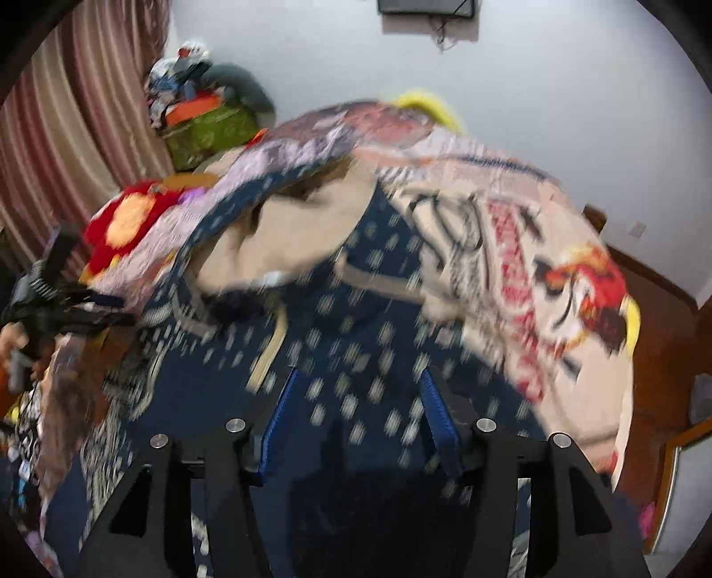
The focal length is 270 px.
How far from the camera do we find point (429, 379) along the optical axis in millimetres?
107

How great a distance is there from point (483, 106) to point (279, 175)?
111.6cm

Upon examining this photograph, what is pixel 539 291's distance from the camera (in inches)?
9.77

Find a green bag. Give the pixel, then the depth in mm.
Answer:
(208, 130), 1102 mm

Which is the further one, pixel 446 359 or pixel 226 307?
pixel 226 307

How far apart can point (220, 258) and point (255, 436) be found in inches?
8.91

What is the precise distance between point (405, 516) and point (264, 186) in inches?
14.24

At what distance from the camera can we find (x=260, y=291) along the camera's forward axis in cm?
22.8

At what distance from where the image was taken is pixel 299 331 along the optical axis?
237 millimetres

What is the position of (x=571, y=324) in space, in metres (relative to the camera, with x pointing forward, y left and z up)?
(0.224, -0.226, -0.026)

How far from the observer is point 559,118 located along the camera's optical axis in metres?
0.739

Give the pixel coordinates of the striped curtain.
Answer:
(76, 134)

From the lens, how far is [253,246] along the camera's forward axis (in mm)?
263

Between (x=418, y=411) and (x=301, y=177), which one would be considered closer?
(x=418, y=411)

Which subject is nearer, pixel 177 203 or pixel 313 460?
pixel 313 460

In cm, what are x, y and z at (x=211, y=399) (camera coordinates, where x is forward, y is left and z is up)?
(21.0, 13.3, -9.0)

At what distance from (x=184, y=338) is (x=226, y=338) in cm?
7.2

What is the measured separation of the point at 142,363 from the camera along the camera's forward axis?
261mm

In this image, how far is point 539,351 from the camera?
0.734 feet
